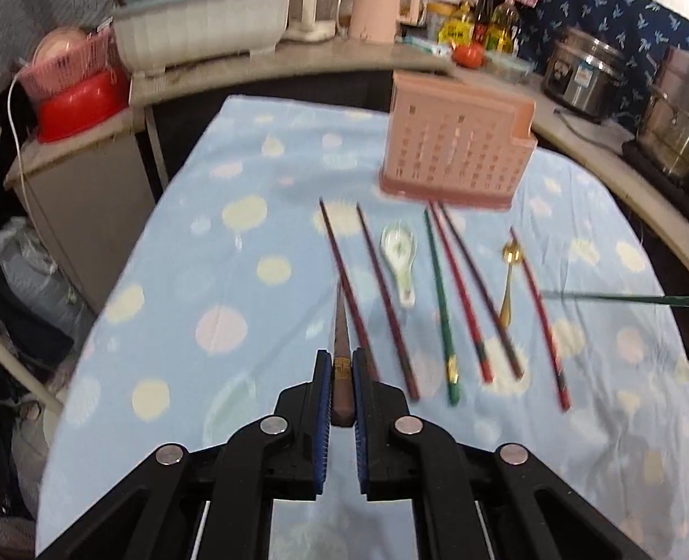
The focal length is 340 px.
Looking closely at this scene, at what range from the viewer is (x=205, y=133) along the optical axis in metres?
0.478

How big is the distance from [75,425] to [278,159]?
0.405 m

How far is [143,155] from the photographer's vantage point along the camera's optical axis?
62.1 centimetres

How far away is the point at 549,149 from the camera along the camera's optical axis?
65.4 centimetres

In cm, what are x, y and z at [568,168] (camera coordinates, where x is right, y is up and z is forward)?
(41.9, 20.5, 51.4)

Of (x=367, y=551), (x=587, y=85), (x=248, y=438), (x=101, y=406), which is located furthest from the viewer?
(x=587, y=85)

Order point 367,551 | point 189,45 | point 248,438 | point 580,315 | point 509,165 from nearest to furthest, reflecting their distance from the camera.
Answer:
point 248,438, point 367,551, point 580,315, point 509,165, point 189,45

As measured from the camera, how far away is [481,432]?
0.794 feet

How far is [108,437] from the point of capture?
20.0 cm

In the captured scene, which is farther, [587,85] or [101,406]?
[587,85]

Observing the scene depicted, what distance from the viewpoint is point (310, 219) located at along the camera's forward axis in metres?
0.384

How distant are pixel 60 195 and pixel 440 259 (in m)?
0.781

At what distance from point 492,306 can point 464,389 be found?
99 mm

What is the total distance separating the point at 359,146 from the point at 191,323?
14.18 inches

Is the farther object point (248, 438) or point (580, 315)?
point (580, 315)

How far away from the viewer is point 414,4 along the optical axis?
74.0 centimetres

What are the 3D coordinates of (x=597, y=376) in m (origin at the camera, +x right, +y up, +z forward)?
(0.264, -0.103, 0.276)

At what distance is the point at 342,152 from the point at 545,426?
43.6cm

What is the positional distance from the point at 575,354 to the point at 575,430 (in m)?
0.085

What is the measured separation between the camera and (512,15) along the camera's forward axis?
819 millimetres

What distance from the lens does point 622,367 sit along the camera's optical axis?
0.281 meters

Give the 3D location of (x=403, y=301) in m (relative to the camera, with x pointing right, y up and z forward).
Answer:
(0.050, -0.018, 0.288)

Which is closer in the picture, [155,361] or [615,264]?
[155,361]
